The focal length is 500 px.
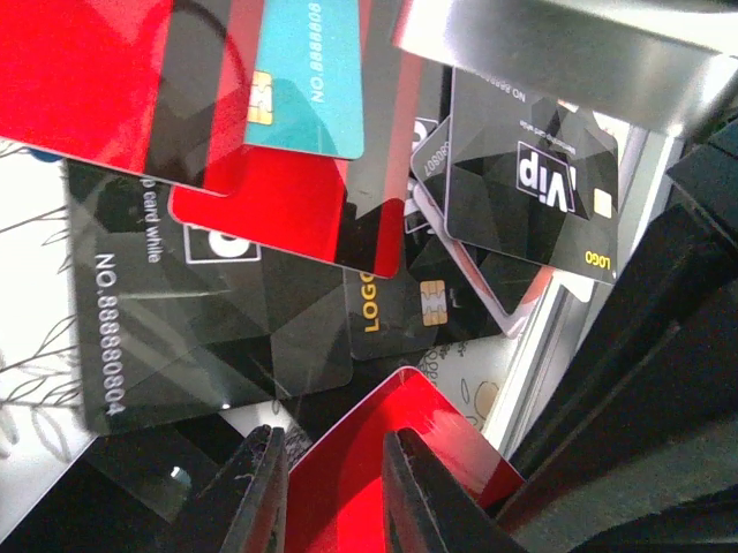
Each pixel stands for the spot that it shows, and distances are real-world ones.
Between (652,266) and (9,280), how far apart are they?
0.351 ft

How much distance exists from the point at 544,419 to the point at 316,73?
8.7 cm

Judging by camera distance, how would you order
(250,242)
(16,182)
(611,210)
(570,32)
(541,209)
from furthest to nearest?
(611,210) → (541,209) → (250,242) → (16,182) → (570,32)

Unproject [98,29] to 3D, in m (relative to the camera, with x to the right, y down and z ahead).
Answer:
(-0.046, -0.042, 0.081)

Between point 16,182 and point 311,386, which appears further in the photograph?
point 311,386

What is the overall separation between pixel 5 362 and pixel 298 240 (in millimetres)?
56

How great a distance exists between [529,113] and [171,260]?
0.118m

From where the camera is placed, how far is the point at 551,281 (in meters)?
0.157

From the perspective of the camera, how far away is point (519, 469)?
0.345 ft

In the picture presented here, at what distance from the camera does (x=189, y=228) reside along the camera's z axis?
0.295 ft

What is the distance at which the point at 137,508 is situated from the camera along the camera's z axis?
3.22 inches

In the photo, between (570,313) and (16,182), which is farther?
(570,313)

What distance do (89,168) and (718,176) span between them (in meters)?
0.107

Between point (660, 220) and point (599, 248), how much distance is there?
0.080m

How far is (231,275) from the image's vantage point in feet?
0.308

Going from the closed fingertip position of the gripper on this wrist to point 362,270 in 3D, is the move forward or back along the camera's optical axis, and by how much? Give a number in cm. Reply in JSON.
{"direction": "forward", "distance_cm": 1.7}

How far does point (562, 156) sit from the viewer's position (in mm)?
164

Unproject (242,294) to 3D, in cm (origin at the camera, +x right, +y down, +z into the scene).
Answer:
(-2.5, 0.3, 9.5)

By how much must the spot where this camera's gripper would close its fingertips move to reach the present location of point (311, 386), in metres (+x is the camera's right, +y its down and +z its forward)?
(-0.006, -0.011, 0.008)

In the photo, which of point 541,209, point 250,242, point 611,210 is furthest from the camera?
point 611,210

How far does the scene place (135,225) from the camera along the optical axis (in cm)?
8.4

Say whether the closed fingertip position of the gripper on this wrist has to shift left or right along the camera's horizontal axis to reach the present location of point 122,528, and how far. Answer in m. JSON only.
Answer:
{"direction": "left", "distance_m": 0.035}

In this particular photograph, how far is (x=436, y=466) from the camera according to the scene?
0.245ft

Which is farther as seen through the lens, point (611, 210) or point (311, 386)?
point (611, 210)

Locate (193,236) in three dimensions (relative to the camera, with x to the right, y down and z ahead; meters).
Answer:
(-0.033, -0.007, 0.090)

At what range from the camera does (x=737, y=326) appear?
65 millimetres

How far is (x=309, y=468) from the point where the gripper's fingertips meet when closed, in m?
0.009
